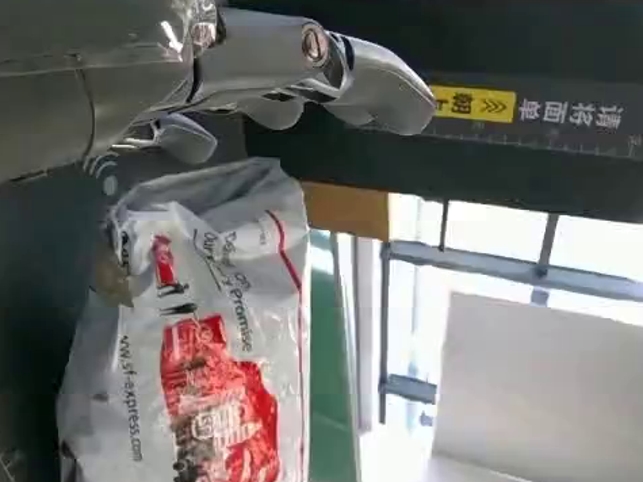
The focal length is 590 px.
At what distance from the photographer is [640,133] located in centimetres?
34.7

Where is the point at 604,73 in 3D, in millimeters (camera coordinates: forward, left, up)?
(342, -159, 94)

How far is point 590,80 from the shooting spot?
13.62 inches

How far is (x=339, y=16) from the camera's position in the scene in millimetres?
383

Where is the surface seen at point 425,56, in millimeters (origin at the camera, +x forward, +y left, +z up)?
(375, -64, 115)

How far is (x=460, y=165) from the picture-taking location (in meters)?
0.394

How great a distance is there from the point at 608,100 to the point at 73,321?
1.087ft

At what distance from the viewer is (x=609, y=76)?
1.120 feet

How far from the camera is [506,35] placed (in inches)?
13.89

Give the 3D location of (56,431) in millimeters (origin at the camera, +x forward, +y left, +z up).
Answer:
(320, 152, -109)

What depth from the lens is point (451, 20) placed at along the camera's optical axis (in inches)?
14.20

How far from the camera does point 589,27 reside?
33.6 cm

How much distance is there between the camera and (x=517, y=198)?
0.387m
